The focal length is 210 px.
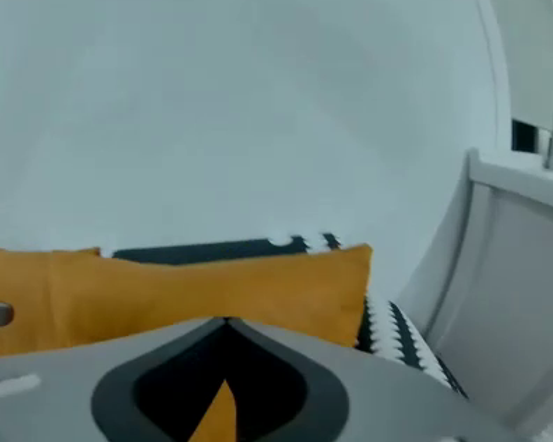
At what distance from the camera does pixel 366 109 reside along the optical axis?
0.386 meters

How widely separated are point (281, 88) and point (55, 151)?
1.709 ft

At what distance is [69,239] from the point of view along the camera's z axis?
378mm

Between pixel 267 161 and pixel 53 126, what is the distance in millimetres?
497

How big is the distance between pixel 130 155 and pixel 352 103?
0.451m

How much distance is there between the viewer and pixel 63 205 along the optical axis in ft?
1.149

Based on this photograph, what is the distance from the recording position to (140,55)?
284mm

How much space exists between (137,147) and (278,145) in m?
0.279

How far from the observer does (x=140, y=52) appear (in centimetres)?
28.2

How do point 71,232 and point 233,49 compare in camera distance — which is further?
point 71,232

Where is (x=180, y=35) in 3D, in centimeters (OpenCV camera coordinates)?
(-15.9, -34.9, 28.7)

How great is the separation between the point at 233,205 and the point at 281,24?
363 mm

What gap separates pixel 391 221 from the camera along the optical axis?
0.469 m

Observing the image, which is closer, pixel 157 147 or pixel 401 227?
pixel 157 147

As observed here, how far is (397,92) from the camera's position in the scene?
0.382 meters

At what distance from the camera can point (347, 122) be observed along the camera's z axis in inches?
15.34

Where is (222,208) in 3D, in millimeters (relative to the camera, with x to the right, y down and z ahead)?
(-106, -25, 410)

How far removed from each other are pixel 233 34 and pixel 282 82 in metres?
0.130

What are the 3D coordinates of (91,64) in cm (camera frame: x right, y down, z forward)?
(-35.9, -32.9, 26.5)

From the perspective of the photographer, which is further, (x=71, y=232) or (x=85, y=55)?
(x=71, y=232)

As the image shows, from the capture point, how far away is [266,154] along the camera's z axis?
0.389 metres
